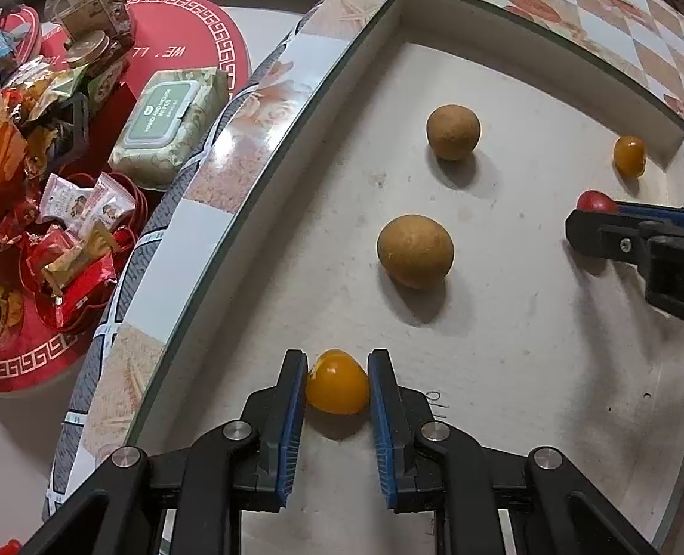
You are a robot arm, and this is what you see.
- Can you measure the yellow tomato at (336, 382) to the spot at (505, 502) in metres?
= 0.062
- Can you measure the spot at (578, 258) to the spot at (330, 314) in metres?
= 0.116
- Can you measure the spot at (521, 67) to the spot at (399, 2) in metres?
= 0.085
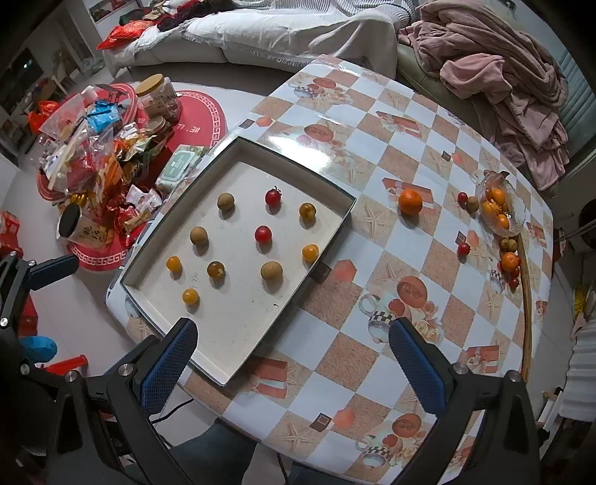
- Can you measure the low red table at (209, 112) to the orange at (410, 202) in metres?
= 0.710
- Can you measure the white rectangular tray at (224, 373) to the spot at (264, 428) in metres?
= 0.096
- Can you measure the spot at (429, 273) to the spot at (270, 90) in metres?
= 1.354
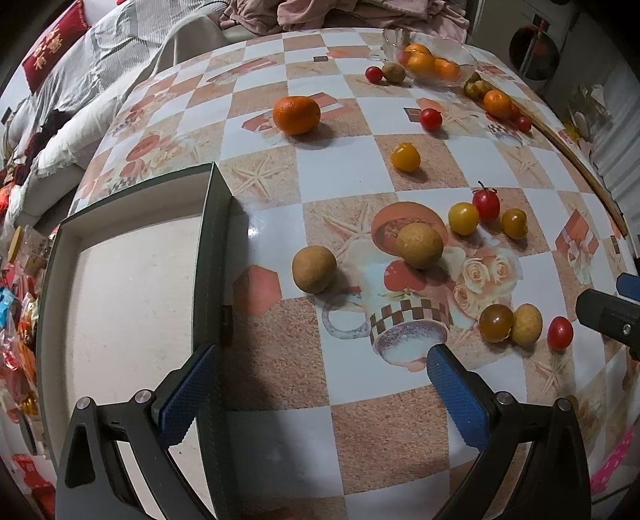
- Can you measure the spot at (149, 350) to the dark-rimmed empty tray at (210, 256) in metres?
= 0.080
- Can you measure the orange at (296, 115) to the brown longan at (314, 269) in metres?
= 0.128
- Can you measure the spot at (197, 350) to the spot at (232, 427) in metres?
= 0.062
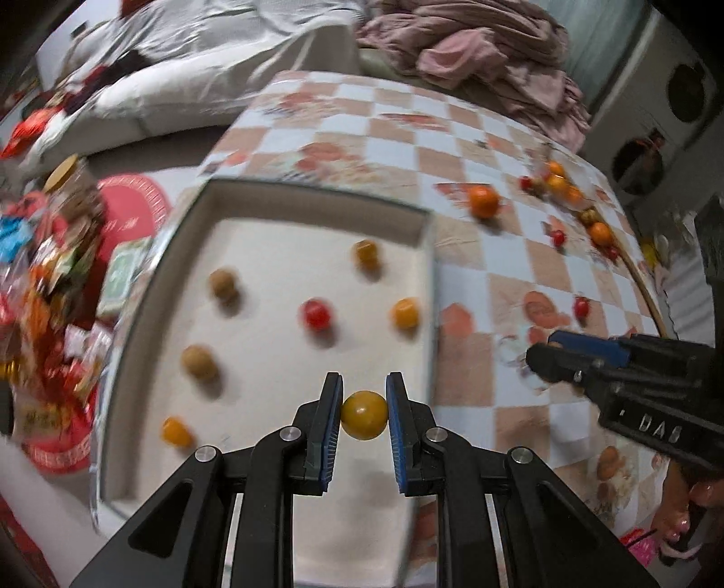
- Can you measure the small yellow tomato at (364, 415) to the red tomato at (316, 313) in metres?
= 0.093
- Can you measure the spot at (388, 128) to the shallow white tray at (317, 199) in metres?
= 0.206
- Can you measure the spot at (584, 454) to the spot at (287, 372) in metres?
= 0.298
